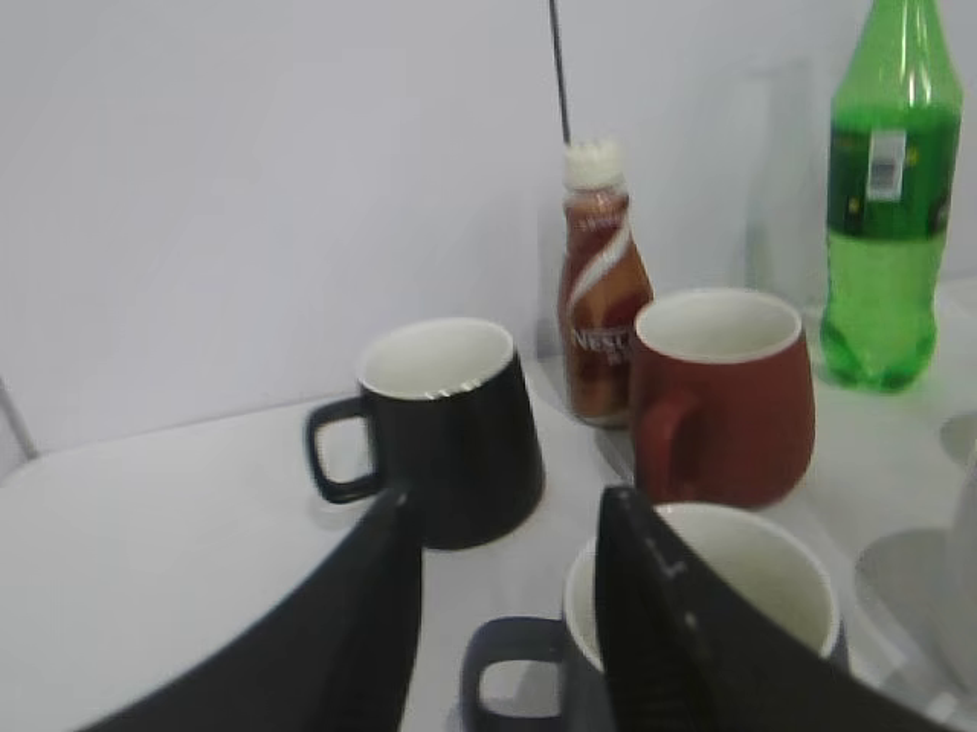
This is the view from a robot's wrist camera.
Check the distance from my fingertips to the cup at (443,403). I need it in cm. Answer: 22.3 cm.
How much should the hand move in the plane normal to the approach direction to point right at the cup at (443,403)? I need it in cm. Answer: 2.5 cm to the left, 7.3 cm down.
